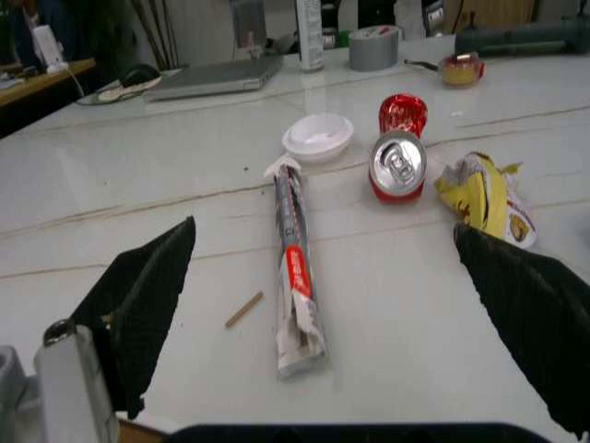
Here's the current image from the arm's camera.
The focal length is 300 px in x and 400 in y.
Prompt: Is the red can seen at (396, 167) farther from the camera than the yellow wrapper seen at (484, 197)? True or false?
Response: true

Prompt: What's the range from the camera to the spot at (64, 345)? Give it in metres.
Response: Maybe 0.06 m.

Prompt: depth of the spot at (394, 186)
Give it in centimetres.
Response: Roughly 29 cm from the viewpoint.

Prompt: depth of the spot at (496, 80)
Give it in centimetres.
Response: Maybe 48 cm.

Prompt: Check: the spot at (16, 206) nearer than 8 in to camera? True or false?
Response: false

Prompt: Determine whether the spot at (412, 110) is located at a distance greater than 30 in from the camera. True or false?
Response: false

